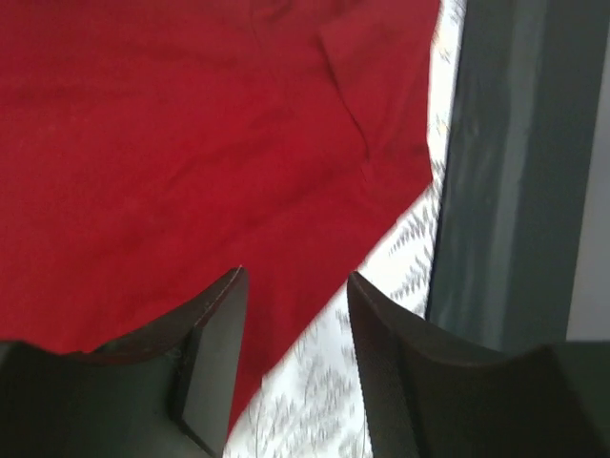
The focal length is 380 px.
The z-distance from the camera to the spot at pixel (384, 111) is 24.5 cm.
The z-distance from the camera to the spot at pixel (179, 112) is 22.2 cm.
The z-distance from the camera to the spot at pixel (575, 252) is 28.8 cm.
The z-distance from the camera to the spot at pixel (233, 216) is 23.3 cm.
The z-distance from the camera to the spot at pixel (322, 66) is 23.7 cm.
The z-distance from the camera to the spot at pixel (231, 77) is 22.7 cm.
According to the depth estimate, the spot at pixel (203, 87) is 22.4 cm from the camera.
